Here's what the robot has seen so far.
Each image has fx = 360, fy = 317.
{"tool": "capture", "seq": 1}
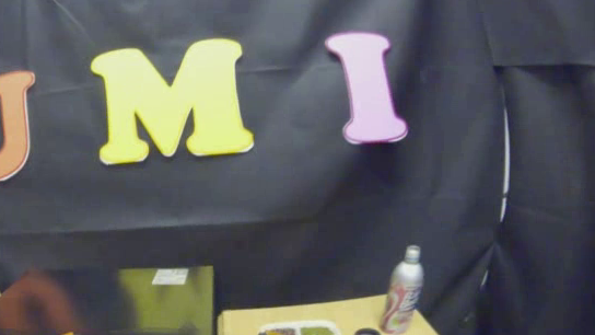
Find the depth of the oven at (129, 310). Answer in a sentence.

That's 37.4 centimeters.

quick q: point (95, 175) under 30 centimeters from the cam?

nope

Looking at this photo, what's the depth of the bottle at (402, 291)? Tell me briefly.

Depth: 60.7 centimeters.

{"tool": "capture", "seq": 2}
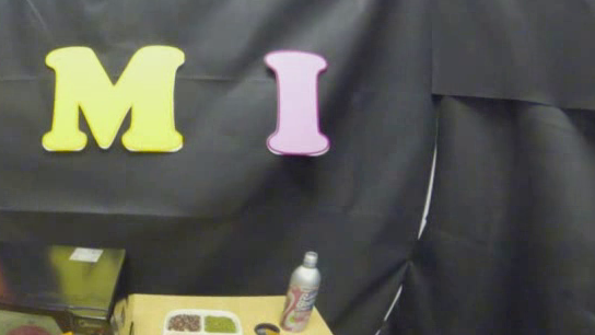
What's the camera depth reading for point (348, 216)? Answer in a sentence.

I'd say 93.0 centimeters.

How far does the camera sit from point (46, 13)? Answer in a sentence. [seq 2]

The depth is 60.8 centimeters.

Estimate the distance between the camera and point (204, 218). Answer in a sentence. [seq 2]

Point (204, 218) sits about 80.7 centimeters away.

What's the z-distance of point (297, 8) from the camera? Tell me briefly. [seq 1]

About 74.1 centimeters.

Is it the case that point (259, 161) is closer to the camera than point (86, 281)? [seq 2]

nope

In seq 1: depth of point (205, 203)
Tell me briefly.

73.8 centimeters.

